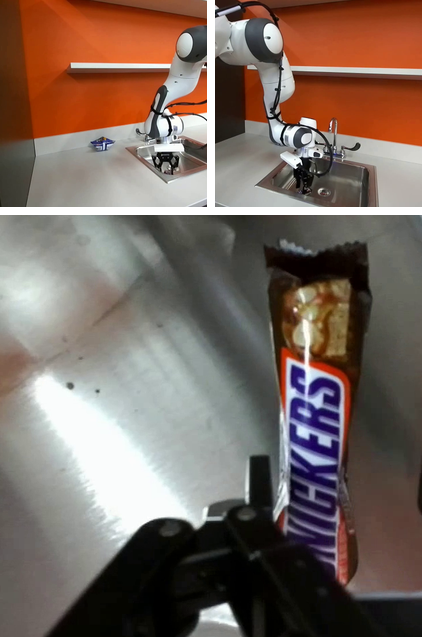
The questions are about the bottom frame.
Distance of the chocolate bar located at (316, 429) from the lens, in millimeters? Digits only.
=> 152
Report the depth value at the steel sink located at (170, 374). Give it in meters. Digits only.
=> 0.186
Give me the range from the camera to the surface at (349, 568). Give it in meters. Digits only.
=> 0.167
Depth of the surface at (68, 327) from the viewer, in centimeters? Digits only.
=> 18.8
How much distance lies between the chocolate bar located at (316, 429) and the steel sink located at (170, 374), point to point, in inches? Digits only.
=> 2.4
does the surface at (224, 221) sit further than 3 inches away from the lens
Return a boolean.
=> true
